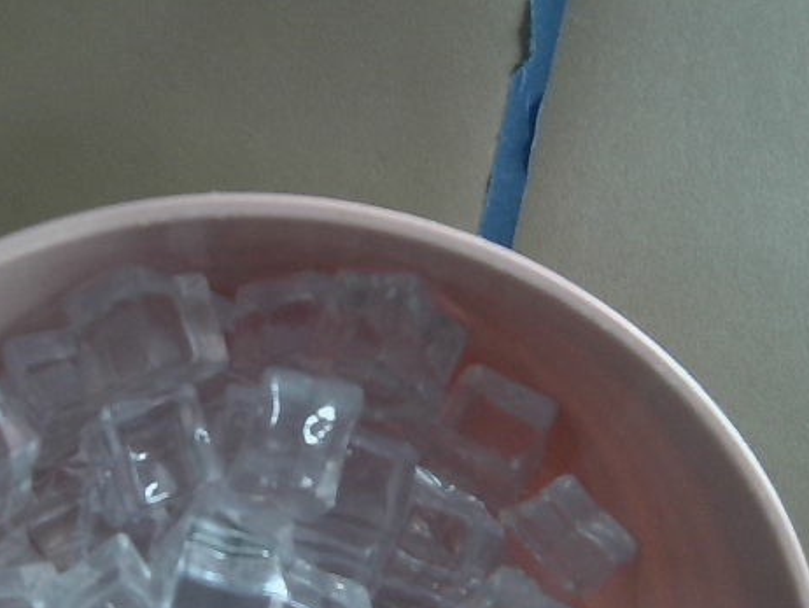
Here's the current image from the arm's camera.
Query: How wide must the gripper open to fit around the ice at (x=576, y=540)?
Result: 2.3 centimetres
